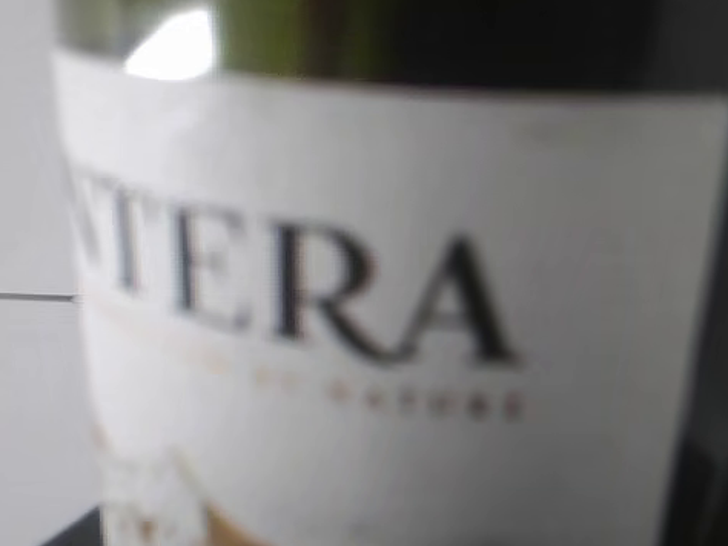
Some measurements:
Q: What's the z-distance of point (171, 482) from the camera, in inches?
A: 2.5 inches
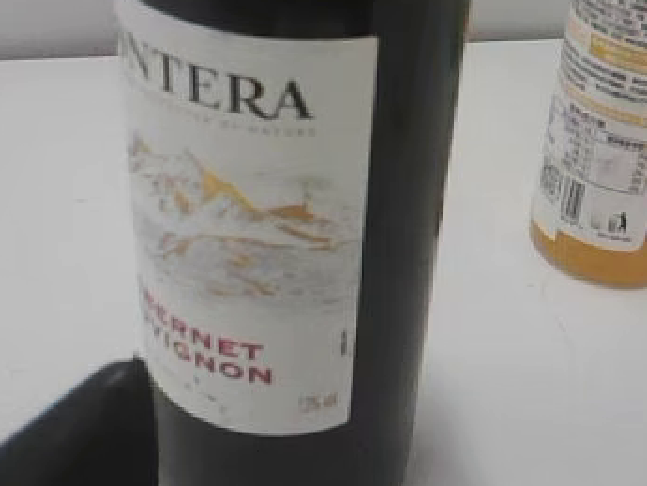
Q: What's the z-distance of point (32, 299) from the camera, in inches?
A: 11.7 inches
